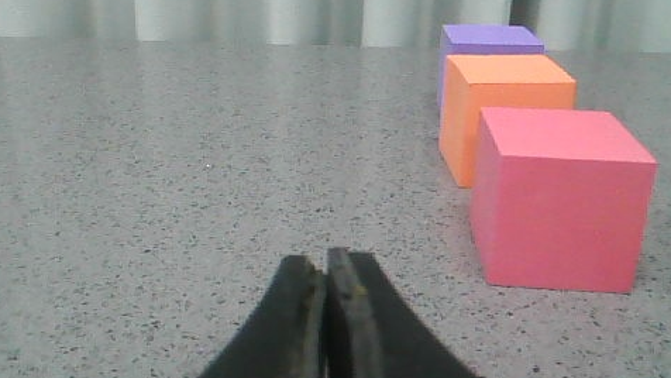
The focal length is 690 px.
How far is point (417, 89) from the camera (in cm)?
56.5
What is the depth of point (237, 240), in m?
0.33
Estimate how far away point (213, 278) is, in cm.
29.7
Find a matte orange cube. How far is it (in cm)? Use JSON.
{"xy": [527, 81], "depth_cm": 37.3}
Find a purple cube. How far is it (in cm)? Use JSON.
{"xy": [484, 40], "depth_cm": 46.9}
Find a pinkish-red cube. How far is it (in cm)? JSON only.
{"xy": [565, 179], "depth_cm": 27.7}
